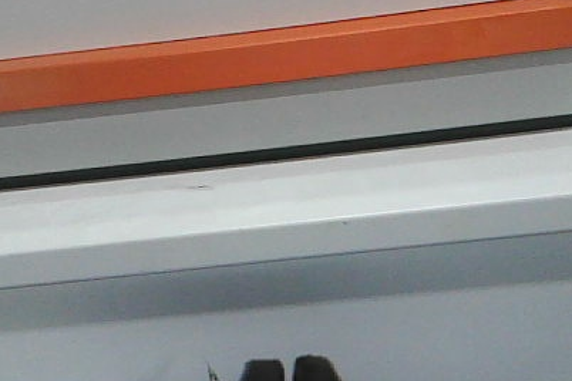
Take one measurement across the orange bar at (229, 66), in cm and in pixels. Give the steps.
True span ≈ 2.7 cm
Edge pixels: (226, 35), (232, 87)
Apparent span = √((232 - 226)² + (87 - 35)²) = 52 px
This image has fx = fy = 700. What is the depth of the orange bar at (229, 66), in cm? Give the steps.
Depth = focal length · true span / apparent span = 700 · 2.7 / 52 = 36.3 cm
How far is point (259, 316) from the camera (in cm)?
37.4
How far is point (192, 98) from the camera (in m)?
0.37
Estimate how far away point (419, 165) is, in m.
0.37
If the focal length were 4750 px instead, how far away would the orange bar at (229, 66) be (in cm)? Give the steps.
Depth = focal length · true span / apparent span = 4750 · 2.7 / 52 = 246.6 cm
